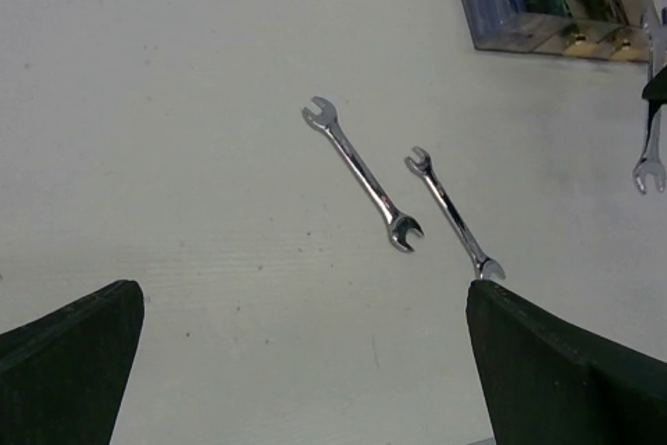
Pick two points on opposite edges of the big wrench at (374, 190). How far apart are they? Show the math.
Actual size ~ 12.5 cm
Endpoints: (320, 114), (406, 235)
Apparent size = sqrt((406 - 320)**2 + (235 - 114)**2) = 148 px
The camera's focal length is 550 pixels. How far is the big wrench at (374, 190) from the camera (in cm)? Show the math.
Distance from the camera = focal length * actual size / apparent size = 550 * 12.5 / 148 = 46.5 cm
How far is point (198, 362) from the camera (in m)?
0.37
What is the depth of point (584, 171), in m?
0.57
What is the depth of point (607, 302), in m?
0.54
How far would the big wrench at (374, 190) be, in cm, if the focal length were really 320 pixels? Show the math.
Distance from the camera = focal length * actual size / apparent size = 320 * 12.5 / 148 = 27.0 cm
